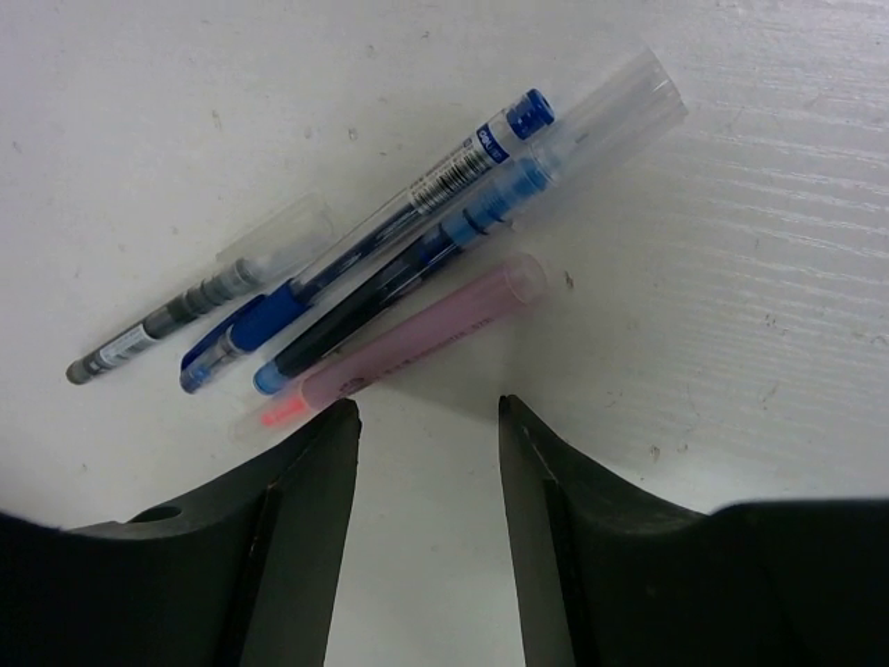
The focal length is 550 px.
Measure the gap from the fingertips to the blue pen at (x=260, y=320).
57 millimeters, roughly.
